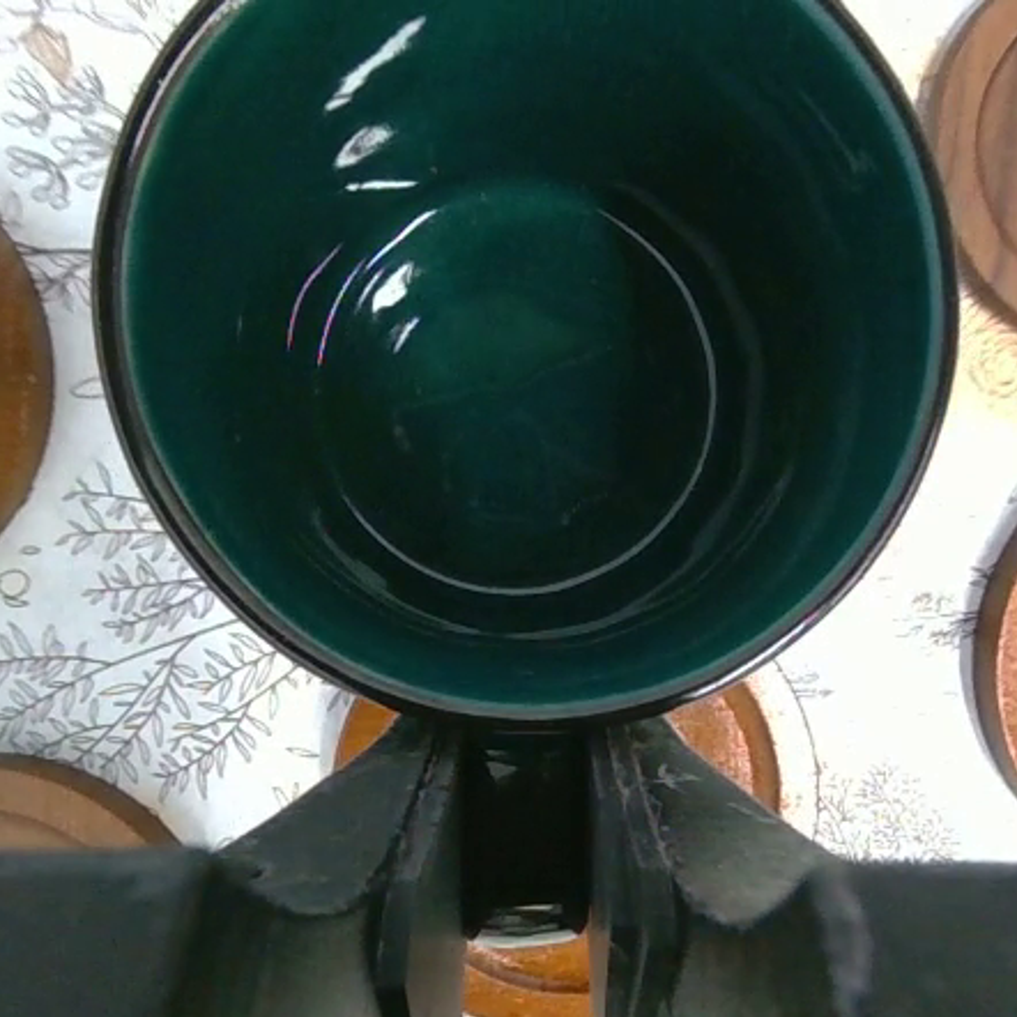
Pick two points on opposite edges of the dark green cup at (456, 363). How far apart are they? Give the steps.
Physical size ≈ 8.7 cm
Endpoints: (104, 363), (951, 363)
Size in pixels = 951 - 104 = 847 px
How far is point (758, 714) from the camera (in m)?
0.225
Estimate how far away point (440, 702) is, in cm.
10.3
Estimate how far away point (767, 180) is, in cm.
12.0
